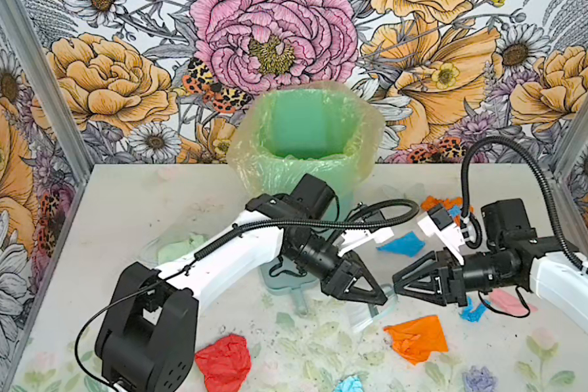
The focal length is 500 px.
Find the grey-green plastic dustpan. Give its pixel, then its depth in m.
(282, 274), 0.781 m
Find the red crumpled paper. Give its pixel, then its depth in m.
(225, 363), 0.887 m
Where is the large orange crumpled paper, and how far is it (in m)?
(428, 204), 1.143 m
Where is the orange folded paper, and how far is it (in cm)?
(416, 340), 91.3 cm
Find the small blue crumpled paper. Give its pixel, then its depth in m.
(470, 313), 0.975 m
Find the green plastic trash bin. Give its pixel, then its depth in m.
(332, 135), 1.092 m
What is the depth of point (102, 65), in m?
1.044
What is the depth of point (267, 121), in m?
0.995
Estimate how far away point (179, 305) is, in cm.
50.6
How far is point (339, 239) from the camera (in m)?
0.773
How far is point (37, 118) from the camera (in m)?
1.045
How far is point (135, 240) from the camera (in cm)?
108.3
